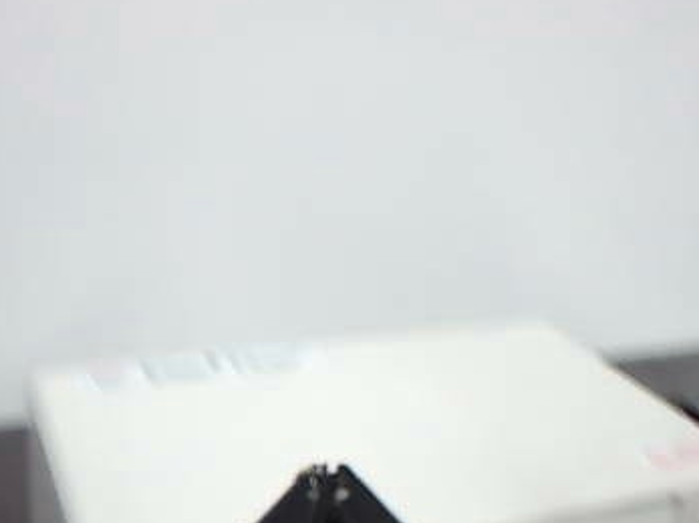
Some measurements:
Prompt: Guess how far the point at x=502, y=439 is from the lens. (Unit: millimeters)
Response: 497

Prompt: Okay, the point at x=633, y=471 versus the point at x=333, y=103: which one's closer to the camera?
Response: point at x=633, y=471

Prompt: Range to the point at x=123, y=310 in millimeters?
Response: 862

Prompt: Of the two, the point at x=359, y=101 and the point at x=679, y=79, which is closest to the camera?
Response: point at x=359, y=101

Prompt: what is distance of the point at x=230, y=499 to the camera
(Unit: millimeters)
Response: 418

